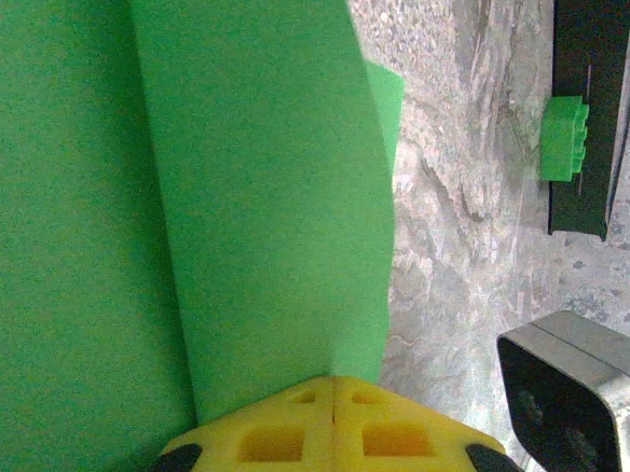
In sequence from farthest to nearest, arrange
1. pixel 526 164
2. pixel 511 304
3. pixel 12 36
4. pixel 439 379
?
pixel 511 304
pixel 526 164
pixel 439 379
pixel 12 36

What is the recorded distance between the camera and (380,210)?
9.1 centimetres

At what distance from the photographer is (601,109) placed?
0.914ft

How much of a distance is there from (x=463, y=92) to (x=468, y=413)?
6.66 inches

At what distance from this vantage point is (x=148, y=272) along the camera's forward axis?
0.199 ft

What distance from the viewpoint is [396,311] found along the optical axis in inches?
5.19

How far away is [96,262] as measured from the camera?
5.5 centimetres

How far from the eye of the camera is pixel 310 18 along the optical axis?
66mm

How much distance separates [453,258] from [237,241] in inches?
4.85

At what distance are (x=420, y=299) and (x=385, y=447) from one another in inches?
3.16

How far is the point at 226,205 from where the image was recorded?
0.208 ft

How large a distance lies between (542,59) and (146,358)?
278 mm

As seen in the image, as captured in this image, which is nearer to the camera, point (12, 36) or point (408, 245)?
point (12, 36)

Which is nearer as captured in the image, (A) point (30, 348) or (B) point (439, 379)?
(A) point (30, 348)

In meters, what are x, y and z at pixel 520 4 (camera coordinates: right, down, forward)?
(0.097, -0.109, 0.198)

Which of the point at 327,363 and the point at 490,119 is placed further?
the point at 490,119

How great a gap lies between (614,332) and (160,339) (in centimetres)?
11.1

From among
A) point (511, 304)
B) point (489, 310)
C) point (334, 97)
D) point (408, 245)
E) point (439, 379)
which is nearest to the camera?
point (334, 97)

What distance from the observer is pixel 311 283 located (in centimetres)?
8.0

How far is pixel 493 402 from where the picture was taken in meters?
0.28

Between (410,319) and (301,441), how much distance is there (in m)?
0.08

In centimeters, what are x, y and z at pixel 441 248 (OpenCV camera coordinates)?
(4.7, 0.5, 15.7)

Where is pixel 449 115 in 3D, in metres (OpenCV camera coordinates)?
(0.046, -0.041, 0.145)
